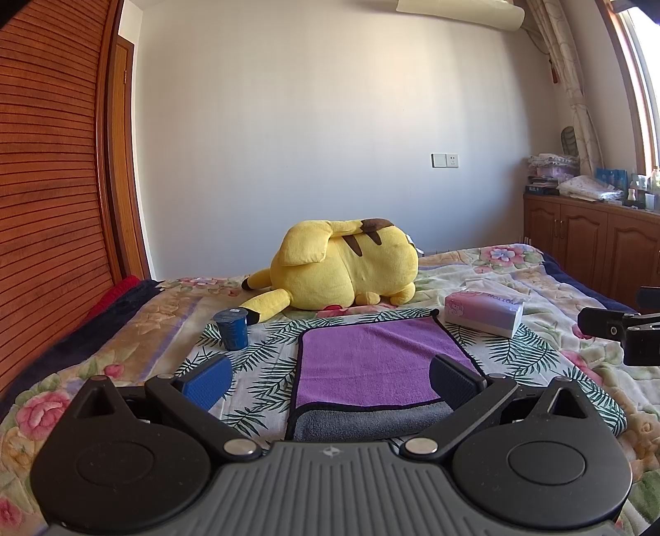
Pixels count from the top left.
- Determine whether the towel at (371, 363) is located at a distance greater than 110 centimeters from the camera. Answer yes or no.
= No.
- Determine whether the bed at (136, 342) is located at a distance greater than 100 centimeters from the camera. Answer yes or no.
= No.
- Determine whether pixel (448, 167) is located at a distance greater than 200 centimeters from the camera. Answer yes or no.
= No.
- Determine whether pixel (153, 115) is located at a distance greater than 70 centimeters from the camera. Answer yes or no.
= Yes.
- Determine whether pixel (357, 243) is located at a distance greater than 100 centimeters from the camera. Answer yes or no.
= No.
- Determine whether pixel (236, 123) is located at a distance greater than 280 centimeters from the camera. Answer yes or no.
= No.
